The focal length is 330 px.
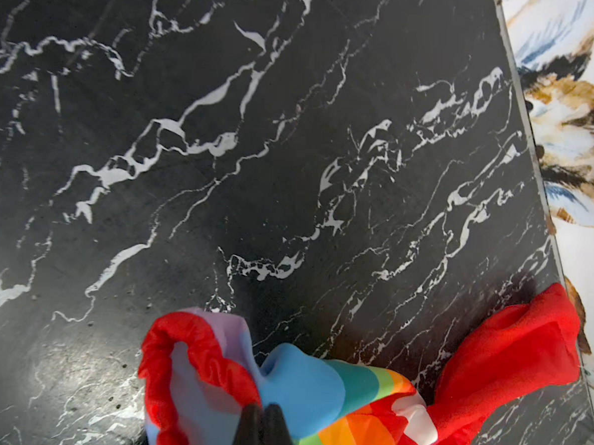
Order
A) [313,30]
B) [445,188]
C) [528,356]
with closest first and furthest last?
[313,30]
[445,188]
[528,356]

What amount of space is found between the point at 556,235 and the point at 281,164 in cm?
43.4

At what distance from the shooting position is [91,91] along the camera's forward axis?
17.8cm

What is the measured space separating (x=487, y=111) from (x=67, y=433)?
0.428m

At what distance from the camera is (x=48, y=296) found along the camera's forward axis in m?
0.193

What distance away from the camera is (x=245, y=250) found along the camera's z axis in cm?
25.1

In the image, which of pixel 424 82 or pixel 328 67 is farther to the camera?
pixel 424 82

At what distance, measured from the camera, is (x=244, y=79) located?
21.7 cm

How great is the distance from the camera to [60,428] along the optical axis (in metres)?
0.219

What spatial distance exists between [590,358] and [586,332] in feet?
0.270

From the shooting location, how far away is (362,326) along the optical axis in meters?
0.334

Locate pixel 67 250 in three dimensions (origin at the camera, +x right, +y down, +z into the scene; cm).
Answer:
(-14.2, 1.6, 19.2)

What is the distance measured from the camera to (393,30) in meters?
0.259

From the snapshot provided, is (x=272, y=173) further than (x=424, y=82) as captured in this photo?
No

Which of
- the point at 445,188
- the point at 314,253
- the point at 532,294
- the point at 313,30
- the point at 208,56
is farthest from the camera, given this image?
the point at 532,294

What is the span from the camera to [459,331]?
413mm

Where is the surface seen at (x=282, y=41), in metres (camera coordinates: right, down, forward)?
(-0.011, -0.110, 0.222)

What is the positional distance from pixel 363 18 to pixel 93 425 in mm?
339

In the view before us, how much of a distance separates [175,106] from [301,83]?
88mm

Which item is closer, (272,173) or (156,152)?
(156,152)

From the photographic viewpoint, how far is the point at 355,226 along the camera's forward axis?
294mm

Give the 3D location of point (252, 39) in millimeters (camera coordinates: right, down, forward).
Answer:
(-29, -108, 212)

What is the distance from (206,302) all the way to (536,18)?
14.26 inches
